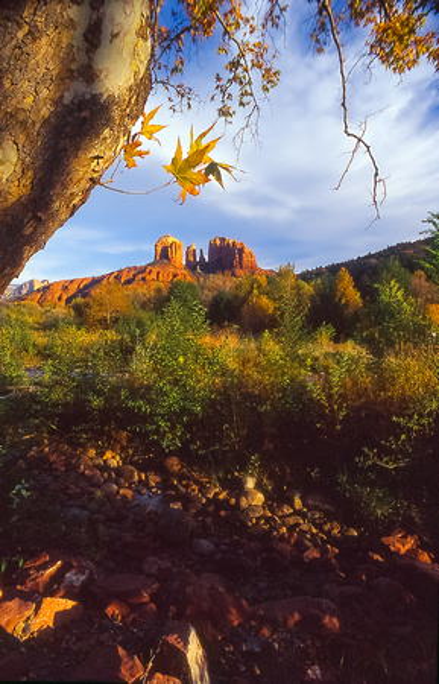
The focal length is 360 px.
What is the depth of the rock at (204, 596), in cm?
168.8
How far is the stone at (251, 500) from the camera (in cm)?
306.1
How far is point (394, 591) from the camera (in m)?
1.877
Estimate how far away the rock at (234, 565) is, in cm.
225.4
